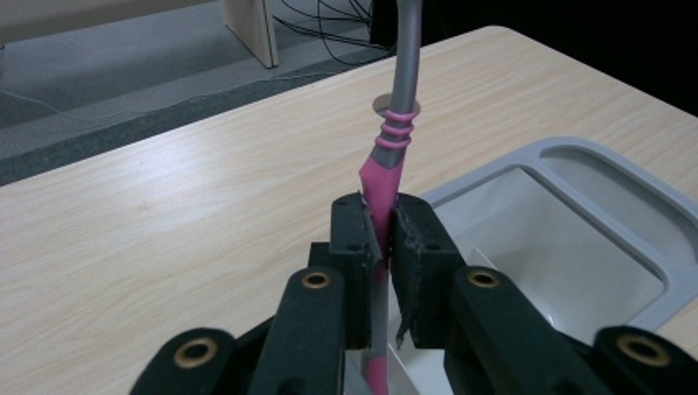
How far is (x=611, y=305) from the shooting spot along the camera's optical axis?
15.1cm

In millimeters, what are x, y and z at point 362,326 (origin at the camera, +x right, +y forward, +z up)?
(3, 77, -28)

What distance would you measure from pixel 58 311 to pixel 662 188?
0.33 m

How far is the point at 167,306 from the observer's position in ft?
0.74

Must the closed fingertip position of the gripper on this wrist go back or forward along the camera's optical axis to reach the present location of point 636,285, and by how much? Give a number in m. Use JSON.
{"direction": "forward", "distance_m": 0.019}

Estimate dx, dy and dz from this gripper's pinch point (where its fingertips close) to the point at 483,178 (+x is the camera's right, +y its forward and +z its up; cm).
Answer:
(4.6, 3.5, 1.5)

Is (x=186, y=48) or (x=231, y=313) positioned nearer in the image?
(x=231, y=313)

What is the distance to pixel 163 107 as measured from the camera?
1.45 meters

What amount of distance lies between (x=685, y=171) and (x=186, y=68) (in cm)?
180.1

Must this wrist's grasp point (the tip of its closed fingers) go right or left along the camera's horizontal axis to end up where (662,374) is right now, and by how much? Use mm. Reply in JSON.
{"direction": "right", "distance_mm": 35}

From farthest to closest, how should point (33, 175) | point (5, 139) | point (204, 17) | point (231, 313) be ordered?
point (204, 17) > point (5, 139) > point (33, 175) > point (231, 313)

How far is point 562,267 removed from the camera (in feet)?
0.59

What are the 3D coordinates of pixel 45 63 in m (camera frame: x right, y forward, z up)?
(-1.409, 1.644, 0.624)

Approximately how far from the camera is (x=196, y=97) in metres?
1.50

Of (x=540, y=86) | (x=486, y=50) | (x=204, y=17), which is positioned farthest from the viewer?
(x=204, y=17)

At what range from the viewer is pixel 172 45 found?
1791 mm

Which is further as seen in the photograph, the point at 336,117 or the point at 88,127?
the point at 88,127

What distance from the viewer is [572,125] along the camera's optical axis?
0.36 metres

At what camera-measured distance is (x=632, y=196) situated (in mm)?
153

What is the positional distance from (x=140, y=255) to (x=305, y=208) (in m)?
0.12

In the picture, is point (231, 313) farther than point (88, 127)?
No

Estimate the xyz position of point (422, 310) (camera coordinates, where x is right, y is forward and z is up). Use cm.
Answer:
(1.6, 7.8, -2.4)

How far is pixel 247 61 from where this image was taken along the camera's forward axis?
1.71 meters

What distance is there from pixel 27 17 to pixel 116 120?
40.0cm

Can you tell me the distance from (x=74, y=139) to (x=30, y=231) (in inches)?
52.17

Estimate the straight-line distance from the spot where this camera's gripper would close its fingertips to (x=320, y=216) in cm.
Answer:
16.6

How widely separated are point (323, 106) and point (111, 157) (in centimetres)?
20.2
